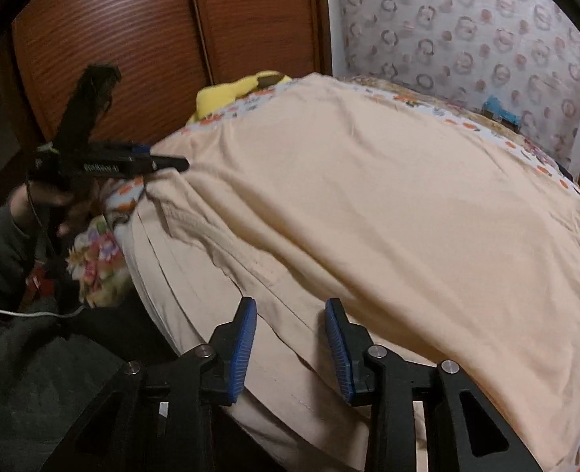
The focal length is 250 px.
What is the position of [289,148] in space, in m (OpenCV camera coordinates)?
(-0.001, -0.081, 0.224)

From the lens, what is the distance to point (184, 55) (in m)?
0.64

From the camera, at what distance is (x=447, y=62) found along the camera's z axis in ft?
4.03

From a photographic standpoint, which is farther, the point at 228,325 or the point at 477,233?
the point at 477,233

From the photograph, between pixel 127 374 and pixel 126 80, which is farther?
pixel 126 80

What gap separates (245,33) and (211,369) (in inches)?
42.48

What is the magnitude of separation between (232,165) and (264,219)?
76 mm

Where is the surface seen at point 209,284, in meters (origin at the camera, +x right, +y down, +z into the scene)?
(-0.048, 0.029, 0.142)

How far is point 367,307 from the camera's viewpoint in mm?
121

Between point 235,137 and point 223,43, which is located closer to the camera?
point 235,137

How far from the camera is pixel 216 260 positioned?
0.15 metres

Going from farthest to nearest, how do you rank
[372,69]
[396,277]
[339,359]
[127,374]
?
[372,69] > [396,277] > [339,359] > [127,374]

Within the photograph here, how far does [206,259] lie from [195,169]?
0.10 m

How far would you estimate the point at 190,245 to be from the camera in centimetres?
16.2

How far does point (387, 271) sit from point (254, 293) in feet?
0.24

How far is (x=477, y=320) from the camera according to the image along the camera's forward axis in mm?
104

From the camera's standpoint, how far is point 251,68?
85.5cm

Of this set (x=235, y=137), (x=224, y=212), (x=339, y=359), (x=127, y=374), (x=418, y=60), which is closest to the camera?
(x=127, y=374)

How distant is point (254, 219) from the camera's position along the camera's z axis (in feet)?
0.53

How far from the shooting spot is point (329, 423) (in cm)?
8.8

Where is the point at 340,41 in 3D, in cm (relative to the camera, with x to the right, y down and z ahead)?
(43.1, -167.2, 164.6)

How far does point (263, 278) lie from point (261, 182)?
0.259ft

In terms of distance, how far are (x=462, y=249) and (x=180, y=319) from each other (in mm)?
182
